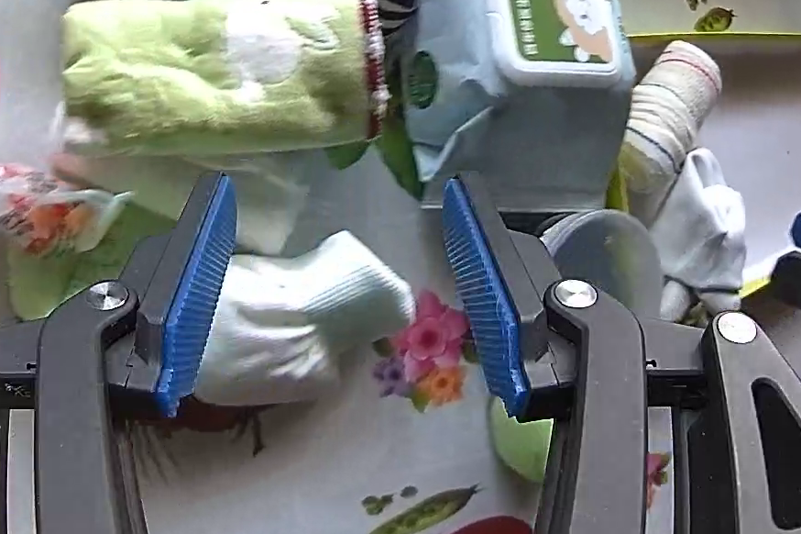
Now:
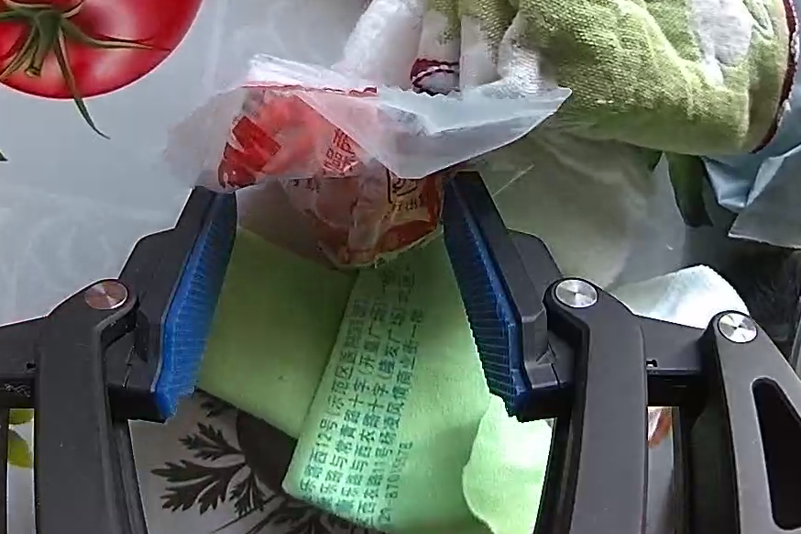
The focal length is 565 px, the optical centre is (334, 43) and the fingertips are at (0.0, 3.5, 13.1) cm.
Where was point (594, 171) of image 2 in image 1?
[234, 168]
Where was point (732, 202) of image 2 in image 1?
[427, 178]
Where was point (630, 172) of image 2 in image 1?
[267, 166]
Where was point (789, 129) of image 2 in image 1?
[459, 107]
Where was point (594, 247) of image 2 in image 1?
[266, 229]
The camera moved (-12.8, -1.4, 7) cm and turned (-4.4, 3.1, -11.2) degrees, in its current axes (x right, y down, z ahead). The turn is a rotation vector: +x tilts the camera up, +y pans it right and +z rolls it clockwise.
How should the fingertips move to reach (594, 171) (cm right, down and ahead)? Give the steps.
Match in image 1: (234, 168)
Lens distortion: too large to triangulate
Depth by eye ~ 13.6 cm
Right of the camera ~ 6.9 cm
Down from the camera ~ 3.4 cm
From the fingertips = (right, down, depth) - fingertips = (6.9, 3.4, 13.6) - (0.0, 3.5, 13.1) = (6.9, -0.1, 0.5) cm
Between the fingers? no
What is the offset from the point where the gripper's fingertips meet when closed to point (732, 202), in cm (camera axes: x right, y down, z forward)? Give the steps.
Match in image 1: (427, 178)
Lens distortion: too large to triangulate
Depth by eye ~ 16.0 cm
Right of the camera ~ 14.3 cm
Down from the camera ~ 5.7 cm
From the fingertips = (right, down, depth) - fingertips = (14.3, 5.7, 16.0) - (0.0, 3.5, 13.1) = (14.3, 2.2, 2.9) cm
Between the fingers? no
